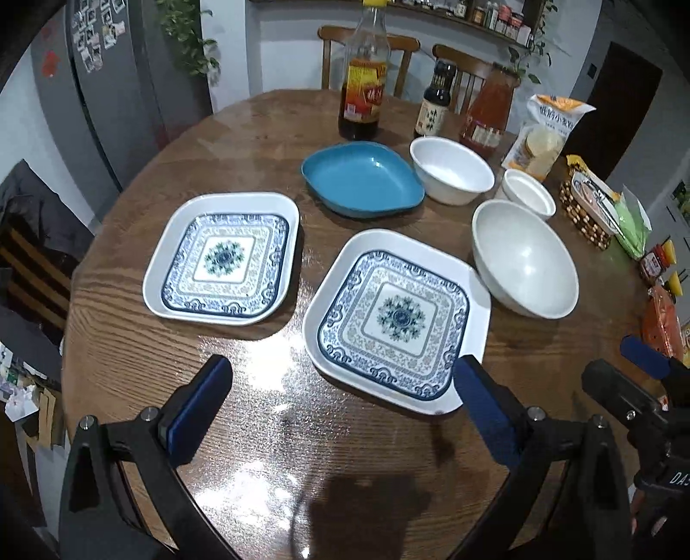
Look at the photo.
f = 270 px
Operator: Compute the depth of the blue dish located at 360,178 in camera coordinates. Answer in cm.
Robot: Approx. 30.9 centimetres
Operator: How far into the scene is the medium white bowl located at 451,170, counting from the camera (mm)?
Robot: Approx. 327 millimetres
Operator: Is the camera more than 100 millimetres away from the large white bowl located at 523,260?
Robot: Yep
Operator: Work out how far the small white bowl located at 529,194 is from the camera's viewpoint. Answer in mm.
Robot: Approx. 283 millimetres
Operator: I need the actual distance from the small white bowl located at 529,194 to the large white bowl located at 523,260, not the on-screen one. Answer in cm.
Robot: Approx. 10.9 centimetres
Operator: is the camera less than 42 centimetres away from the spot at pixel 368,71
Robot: Yep
